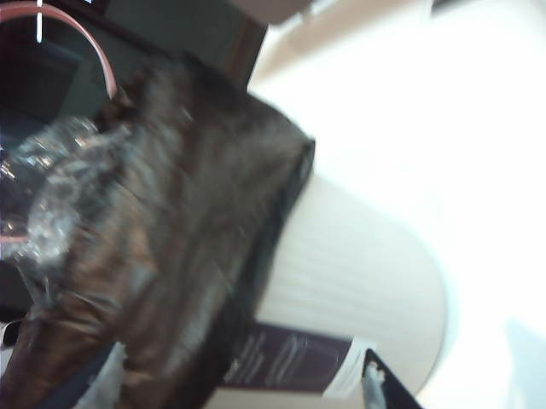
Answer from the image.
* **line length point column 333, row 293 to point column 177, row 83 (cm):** 13.1
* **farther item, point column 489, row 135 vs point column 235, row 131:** point column 489, row 135
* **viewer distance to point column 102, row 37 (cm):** 265.9
